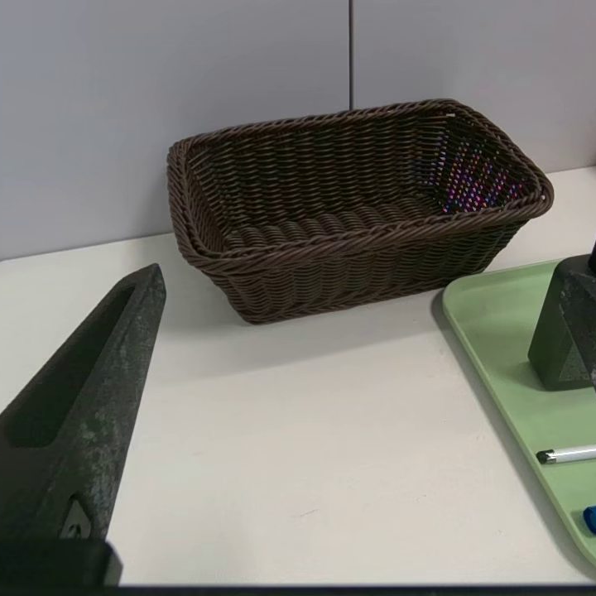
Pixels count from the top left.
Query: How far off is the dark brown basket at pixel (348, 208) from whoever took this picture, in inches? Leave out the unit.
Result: 22.3
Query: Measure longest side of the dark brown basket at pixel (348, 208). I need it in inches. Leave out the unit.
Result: 11.5
